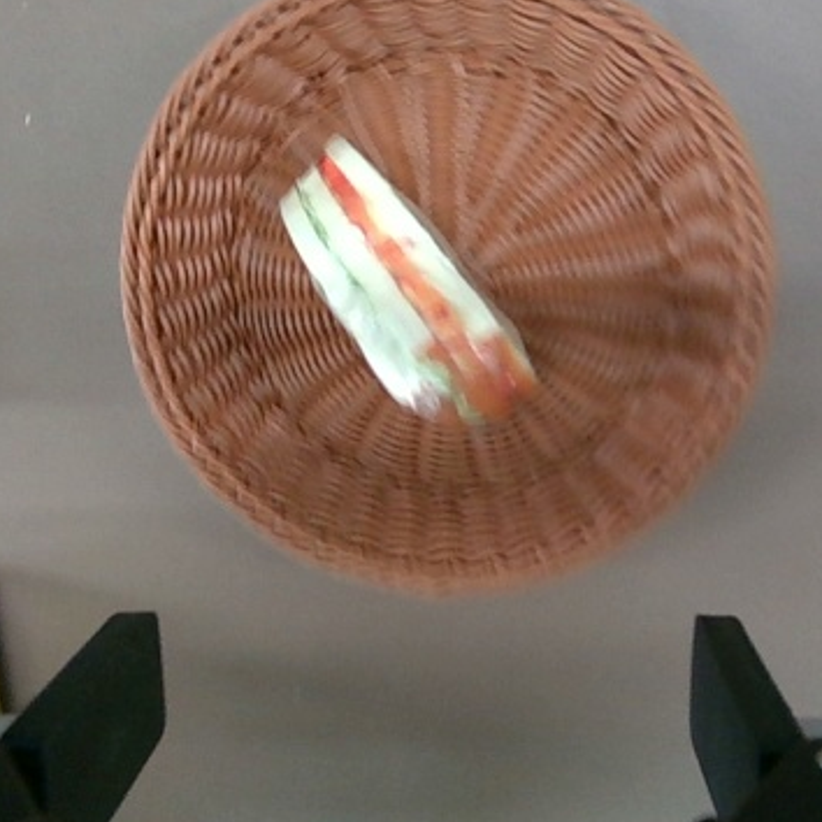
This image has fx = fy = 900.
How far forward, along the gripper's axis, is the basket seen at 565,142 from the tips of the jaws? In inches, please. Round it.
roughly 11 inches
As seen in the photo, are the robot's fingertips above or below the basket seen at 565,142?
below
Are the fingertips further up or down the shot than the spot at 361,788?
up
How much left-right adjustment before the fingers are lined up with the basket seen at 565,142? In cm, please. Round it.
right by 4 centimetres
